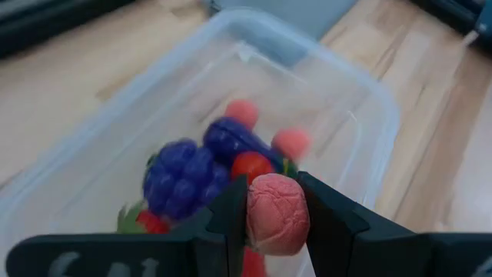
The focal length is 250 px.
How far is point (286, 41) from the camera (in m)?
0.157
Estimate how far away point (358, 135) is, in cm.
23.7
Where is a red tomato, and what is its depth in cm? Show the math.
Pixel: (251, 165)
Edge pixels: (231, 175), (266, 158)
Size in the image = sqrt((266 - 231)^2 + (175 - 158)^2) = 39 px
Real size ≈ 2.5 cm
Distance from the camera = focal length * real size / size in the image = 250 * 2.5 / 39 = 16.0 cm
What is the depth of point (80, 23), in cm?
23.0
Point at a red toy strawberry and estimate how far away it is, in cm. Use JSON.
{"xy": [139, 221], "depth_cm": 13.7}
